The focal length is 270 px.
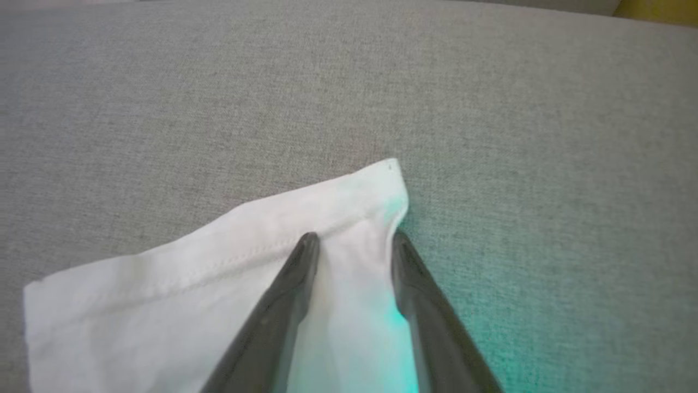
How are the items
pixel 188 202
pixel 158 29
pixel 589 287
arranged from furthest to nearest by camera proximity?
pixel 158 29
pixel 188 202
pixel 589 287

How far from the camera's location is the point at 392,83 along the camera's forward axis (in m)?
0.12

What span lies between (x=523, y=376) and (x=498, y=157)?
0.08 m

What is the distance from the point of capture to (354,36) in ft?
0.44

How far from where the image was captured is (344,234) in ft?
0.36

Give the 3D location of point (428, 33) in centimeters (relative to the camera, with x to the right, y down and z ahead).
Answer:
(3.9, -9.1, 13.1)

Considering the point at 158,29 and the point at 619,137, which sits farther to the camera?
the point at 158,29

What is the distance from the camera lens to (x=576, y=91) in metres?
0.12

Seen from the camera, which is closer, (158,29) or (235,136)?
(235,136)

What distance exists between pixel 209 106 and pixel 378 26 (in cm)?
9.3

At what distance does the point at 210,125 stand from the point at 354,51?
0.08 metres

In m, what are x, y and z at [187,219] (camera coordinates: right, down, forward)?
(-0.068, 0.001, 0.113)

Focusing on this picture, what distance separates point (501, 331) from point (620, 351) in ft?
0.14

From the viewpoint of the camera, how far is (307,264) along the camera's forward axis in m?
0.09

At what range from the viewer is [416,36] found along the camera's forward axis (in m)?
0.13

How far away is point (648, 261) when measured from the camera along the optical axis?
0.09 m

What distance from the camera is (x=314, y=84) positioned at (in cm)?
12.6

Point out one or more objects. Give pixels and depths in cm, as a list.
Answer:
- white sleeve [218,273]: 11.0 cm
